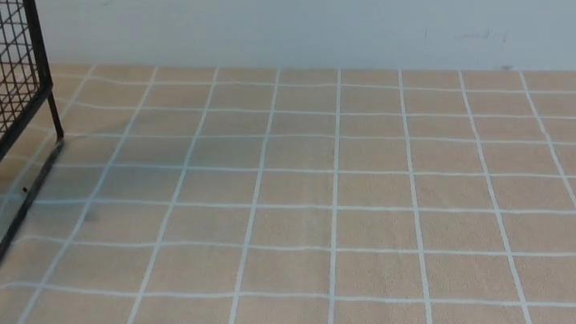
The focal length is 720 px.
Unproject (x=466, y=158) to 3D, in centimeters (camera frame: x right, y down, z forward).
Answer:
(11.8, -0.3, 47.5)

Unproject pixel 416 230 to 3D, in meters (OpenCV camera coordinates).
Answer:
(0.074, 0.039, 0.410)

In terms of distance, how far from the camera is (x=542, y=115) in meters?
0.524

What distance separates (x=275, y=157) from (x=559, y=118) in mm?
211

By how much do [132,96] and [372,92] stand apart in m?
0.181

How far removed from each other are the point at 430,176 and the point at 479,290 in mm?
108

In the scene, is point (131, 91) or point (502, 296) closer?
point (502, 296)

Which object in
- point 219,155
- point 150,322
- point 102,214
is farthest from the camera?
point 219,155

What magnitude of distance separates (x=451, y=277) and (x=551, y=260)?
2.31 inches

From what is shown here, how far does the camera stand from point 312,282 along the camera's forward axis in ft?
1.227

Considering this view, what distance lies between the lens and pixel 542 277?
373mm

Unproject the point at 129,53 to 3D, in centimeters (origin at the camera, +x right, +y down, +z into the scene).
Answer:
(-12.7, -8.7, 60.3)

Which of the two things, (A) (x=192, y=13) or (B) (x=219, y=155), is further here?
(A) (x=192, y=13)

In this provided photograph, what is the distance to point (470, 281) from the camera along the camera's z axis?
0.371m

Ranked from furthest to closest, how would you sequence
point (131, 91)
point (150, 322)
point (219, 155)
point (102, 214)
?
point (131, 91) → point (219, 155) → point (102, 214) → point (150, 322)

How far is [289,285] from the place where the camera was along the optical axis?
0.372 m

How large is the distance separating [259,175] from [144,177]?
0.236ft

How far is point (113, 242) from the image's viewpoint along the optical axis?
16.01 inches

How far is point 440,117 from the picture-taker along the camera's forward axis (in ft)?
1.718

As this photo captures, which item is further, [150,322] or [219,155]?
[219,155]

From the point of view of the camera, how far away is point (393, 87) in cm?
56.5

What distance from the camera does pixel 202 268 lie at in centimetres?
38.5

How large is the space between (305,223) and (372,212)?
4.1cm
